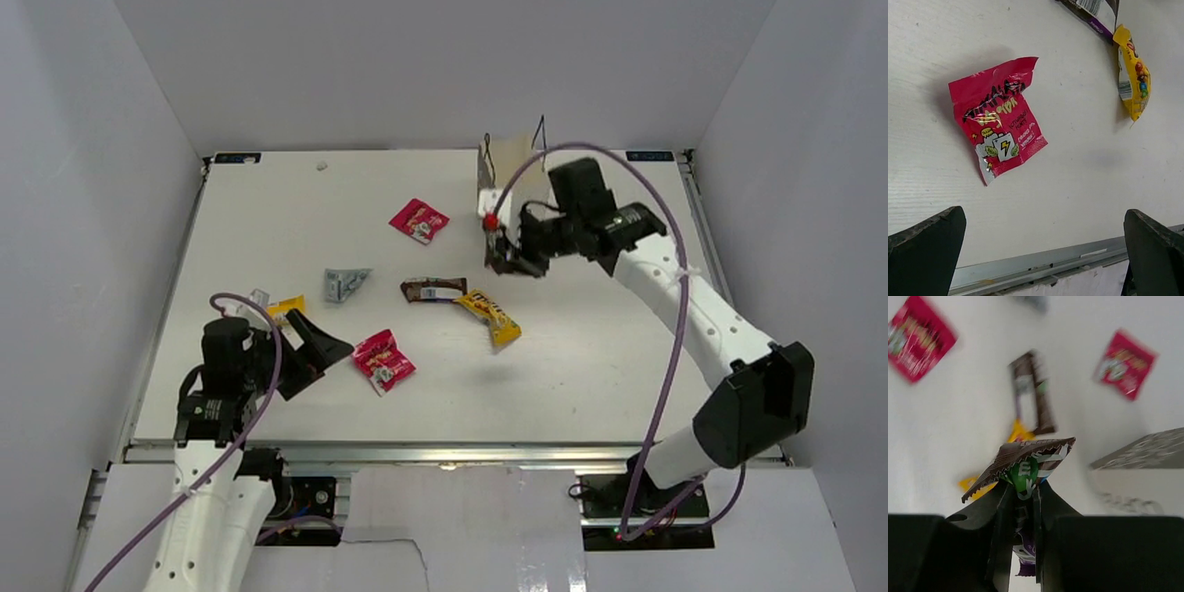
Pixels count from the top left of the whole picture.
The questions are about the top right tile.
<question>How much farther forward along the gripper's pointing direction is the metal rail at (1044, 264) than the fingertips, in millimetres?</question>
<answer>About 74 mm.</answer>
